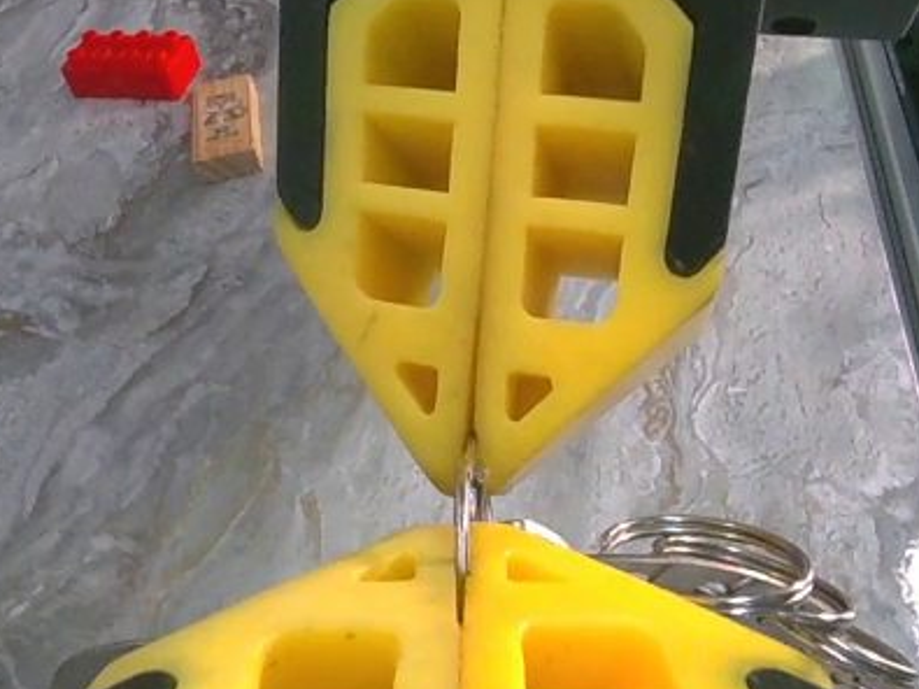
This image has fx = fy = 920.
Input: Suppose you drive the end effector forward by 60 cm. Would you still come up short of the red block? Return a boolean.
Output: false
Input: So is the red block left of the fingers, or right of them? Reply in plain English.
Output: The red block? left.
